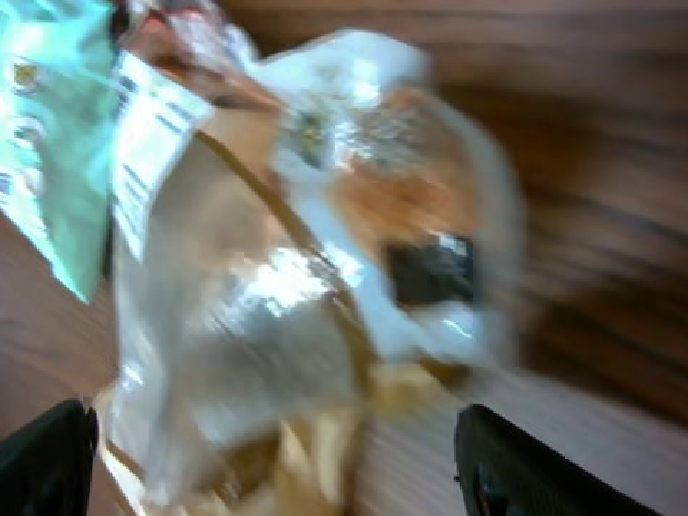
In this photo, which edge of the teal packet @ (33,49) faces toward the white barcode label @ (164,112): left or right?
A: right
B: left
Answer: A
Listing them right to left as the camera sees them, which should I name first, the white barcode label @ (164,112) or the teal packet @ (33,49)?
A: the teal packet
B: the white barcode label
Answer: B
